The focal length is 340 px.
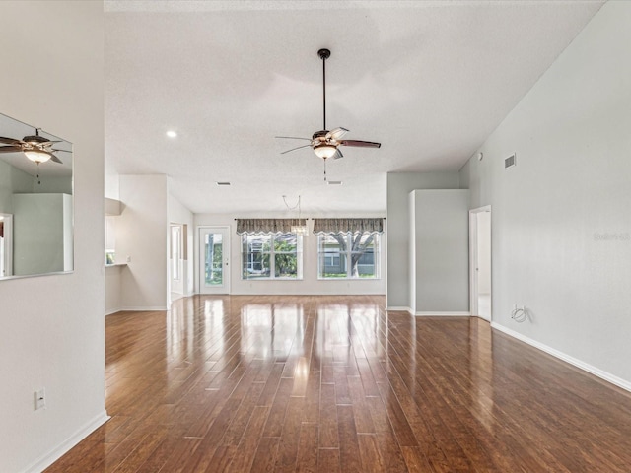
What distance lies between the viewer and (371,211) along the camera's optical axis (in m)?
9.26

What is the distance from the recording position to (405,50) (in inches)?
145

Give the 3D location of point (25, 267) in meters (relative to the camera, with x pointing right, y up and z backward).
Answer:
(-1.62, -0.17, -1.88)

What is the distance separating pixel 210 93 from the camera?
14.0ft

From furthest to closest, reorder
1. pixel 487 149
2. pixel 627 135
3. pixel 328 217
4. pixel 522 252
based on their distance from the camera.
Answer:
pixel 328 217 > pixel 487 149 > pixel 522 252 > pixel 627 135

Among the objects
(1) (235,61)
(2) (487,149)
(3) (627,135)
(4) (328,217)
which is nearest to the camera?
(3) (627,135)

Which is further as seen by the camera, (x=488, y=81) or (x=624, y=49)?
(x=488, y=81)

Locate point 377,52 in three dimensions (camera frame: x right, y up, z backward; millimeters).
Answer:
(673, 2009, -3676)

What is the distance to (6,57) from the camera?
177cm

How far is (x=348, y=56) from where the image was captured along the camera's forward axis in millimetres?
3701

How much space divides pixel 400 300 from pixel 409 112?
3638 mm

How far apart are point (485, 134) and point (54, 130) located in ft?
18.6

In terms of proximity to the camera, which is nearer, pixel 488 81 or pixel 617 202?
pixel 617 202

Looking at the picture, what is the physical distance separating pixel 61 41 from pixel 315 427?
3.09m

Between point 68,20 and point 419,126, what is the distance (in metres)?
4.37

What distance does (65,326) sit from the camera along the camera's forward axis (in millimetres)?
2178

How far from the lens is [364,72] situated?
3.96m

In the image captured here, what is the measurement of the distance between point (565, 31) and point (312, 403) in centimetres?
452

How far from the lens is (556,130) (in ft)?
13.1

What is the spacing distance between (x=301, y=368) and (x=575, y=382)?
2.63 metres

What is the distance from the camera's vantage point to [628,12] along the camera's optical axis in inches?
119

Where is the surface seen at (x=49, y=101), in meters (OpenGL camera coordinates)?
(-1.64, 0.83, -2.07)

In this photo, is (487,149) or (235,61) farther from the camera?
(487,149)
